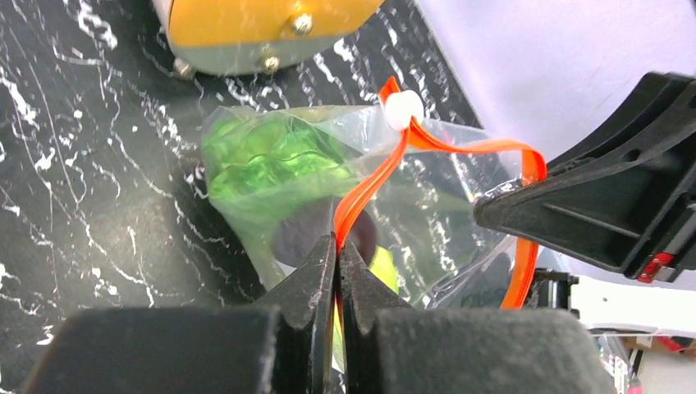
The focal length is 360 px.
Query: Is point (25, 148) nearer the camera than point (427, 321), or is it the reverse?
[A] point (25, 148)
[B] point (427, 321)
Result: B
Query: Between point (687, 263) and point (388, 50), which is nearer the lens?
[A] point (388, 50)
[B] point (687, 263)
Result: B
Query: what is distance of point (189, 240) to the camera
[A] 72 centimetres
[B] 37 centimetres
Result: B
Query: How far does point (500, 195) lie from the point of view of this shot?
[A] 29 centimetres
[B] 41 centimetres
[C] 21 centimetres
[D] 15 centimetres
Result: C
